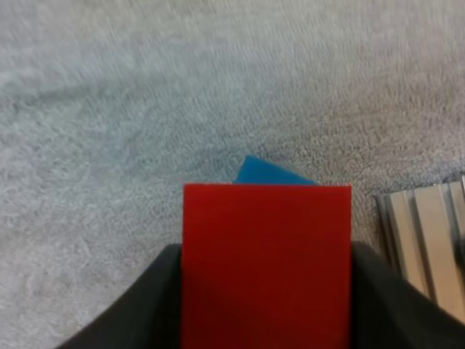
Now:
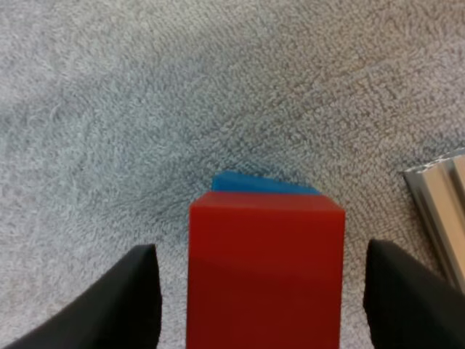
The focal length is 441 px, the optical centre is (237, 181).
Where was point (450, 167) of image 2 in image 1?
[411, 196]
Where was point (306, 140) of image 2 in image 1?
[310, 156]
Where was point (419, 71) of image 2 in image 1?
[399, 126]
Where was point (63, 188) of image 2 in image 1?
[116, 151]
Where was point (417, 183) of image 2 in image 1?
[385, 204]
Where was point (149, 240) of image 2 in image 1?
[173, 205]
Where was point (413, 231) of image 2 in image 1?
[375, 242]
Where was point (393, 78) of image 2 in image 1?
[380, 127]
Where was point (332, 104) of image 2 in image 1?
[334, 135]
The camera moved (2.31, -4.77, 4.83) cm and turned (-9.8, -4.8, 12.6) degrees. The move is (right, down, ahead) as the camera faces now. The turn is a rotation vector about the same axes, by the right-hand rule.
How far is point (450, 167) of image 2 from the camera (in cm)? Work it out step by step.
Match in image 1: (411, 196)
Lens distortion: small
Without the rotation = (411, 196) rotated by (9.8, 4.8, -12.6) degrees = (449, 75)
Parallax in y = 75 − 167 = -92 px
Pixels from centre = 75 − 181 = -106 px
Depth = (focal length × move down − pixels from centre × move ahead) ÷ parallax = (441 × (-4.77) − (-106) × 4.83) ÷ (-92) = (-2103.57 − (-511.98)) ÷ (-92) = -1591.59 ÷ (-92) = 17.3 cm
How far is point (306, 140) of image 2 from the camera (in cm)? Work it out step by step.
Match in image 1: (310, 156)
Lens distortion: small
Without the rotation = (310, 156) rotated by (9.8, 4.8, -12.6) degrees = (335, 58)
Parallax in y = 58 − 140 = -82 px
Pixels from centre = 58 − 181 = -123 px
Depth = (focal length × move down − pixels from centre × move ahead) ÷ parallax = (441 × (-4.77) − (-123) × 4.83) ÷ (-82) = (-2103.57 − (-594.09)) ÷ (-82) = -1509.48 ÷ (-82) = 18.4 cm
